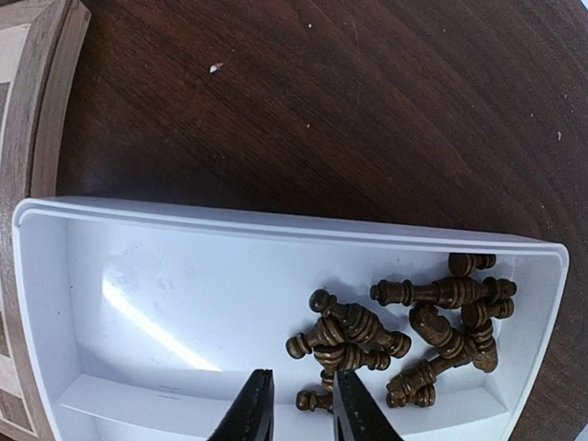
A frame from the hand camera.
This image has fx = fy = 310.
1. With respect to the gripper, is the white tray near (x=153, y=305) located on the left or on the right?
left
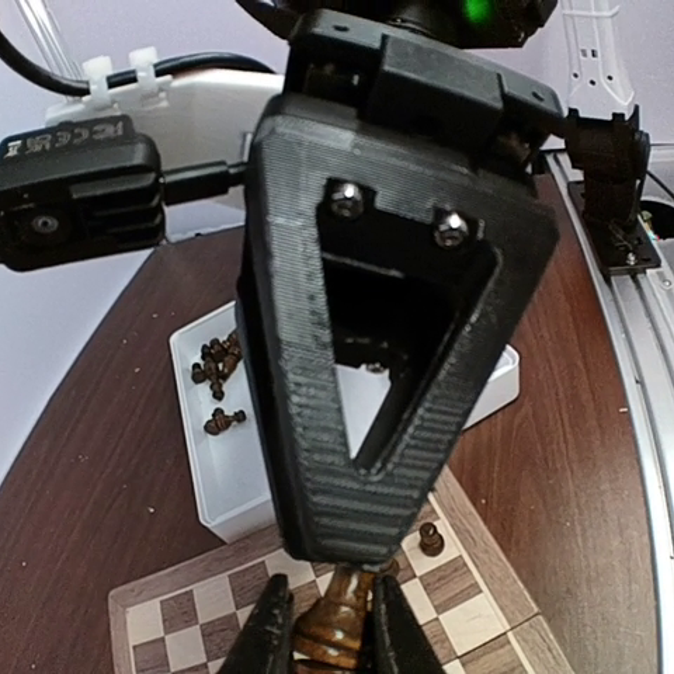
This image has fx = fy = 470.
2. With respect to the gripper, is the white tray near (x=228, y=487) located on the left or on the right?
left
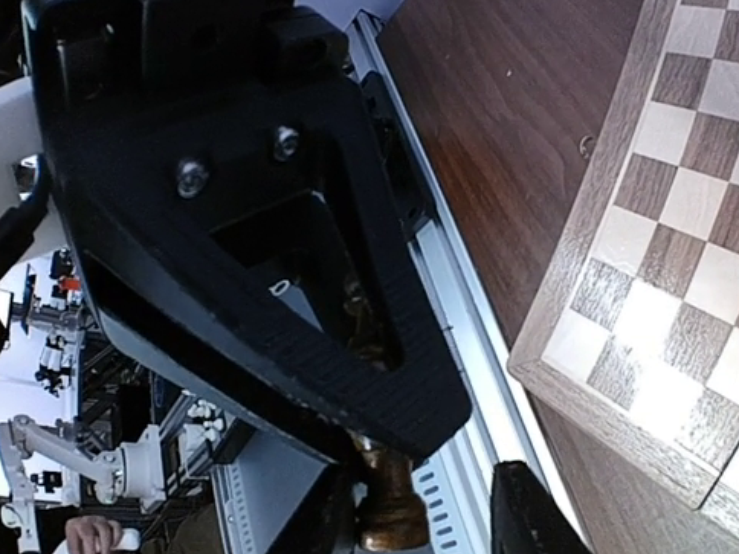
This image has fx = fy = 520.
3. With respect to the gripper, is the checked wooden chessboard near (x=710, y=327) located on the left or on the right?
right
